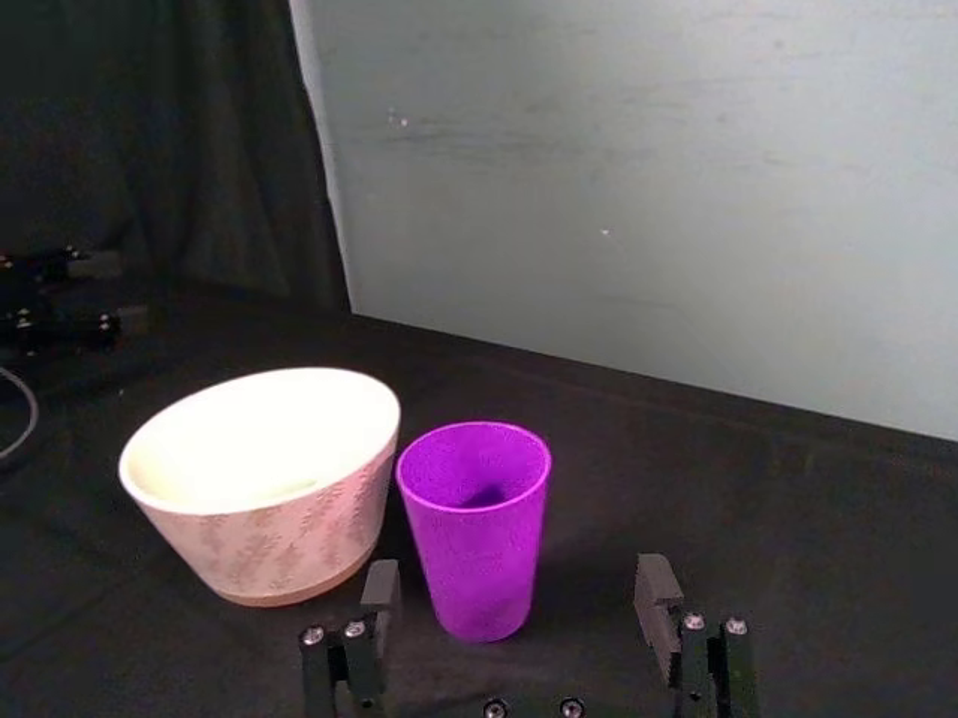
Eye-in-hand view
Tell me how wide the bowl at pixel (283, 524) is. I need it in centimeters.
My estimate is 11.4 cm.
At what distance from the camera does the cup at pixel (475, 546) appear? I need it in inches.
9.0 in or so.
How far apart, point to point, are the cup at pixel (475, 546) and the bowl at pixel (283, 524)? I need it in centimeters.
That's roughly 8.0 cm.
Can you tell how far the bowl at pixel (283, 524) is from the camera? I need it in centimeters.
Approximately 24.2 cm.
